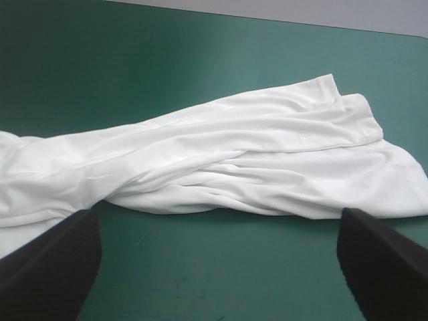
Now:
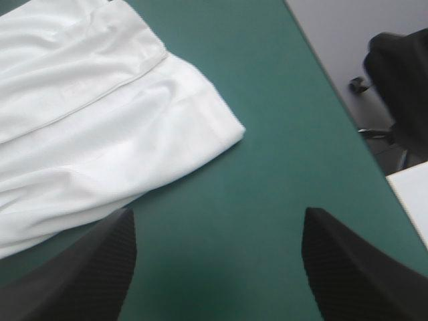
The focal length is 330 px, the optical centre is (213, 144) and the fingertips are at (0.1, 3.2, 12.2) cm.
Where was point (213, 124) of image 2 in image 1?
[418, 191]
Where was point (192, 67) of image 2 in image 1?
[405, 151]
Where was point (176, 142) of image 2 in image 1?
[386, 190]
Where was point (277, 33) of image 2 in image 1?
out of view
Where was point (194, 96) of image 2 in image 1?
[405, 166]
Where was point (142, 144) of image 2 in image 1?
[356, 183]
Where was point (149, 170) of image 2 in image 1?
[361, 198]
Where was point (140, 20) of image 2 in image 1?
[369, 110]
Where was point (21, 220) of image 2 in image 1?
[266, 192]
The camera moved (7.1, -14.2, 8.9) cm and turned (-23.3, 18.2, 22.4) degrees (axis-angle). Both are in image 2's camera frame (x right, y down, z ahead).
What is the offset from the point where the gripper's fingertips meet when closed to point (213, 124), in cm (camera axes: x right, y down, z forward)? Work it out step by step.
Same point in image 1: (418, 191)
Lens distortion: small
With the camera's turn undone = (418, 191) rotated by (23.3, -18.2, -22.4) degrees = (279, 1)
Disparity in y = 1 − 124 = -123 px
Pixels from centre = 1 − 144 = -143 px
Depth = (focal length × move down − pixels from centre × move ahead) / disparity = (330 × (-14.2) − (-143) × 8.9) / (-123) = (-4686 − (-1272.7)) / (-123) = -3413.3 / (-123) = 27.8 cm
Right of the camera = (x − centre x) × depth / focal length = (213 − 213) × 27.8 / 330 = 0.0 cm
Down from the camera = (y − centre y) × depth / focal length = (124 − 144) × 27.8 / 330 = -1.7 cm
Offset = (right, down, depth) − fingertips = (0.0, -1.7, 27.8) − (0.1, 3.2, 12.2) = (-0.1, -4.9, 15.6) cm
Between the fingers? no
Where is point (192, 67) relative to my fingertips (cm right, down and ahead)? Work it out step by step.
Same point in image 1: (405, 151)
Lens distortion: small
With the camera's turn undone = (405, 151) rotated by (23.3, -18.2, -22.4) degrees = (260, -36)
Disparity in y = -36 − 67 = -103 px
Pixels from centre = -36 − 144 = -180 px
Depth = (focal length × move down − pixels from centre × move ahead) / disparity = (330 × (-14.2) − (-180) × 8.9) / (-103) = (-4686 − (-1602)) / (-103) = -3084 / (-103) = 29.9 cm
Right of the camera = (x − centre x) × depth / focal length = (192 − 213) × 29.9 / 330 = -1.9 cm
Down from the camera = (y − centre y) × depth / focal length = (67 − 144) × 29.9 / 330 = -7.0 cm
Offset = (right, down, depth) − fingertips = (-1.9, -7.0, 29.9) − (0.1, 3.2, 12.2) = (-2.0, -10.2, 17.7) cm
Between the fingers? no
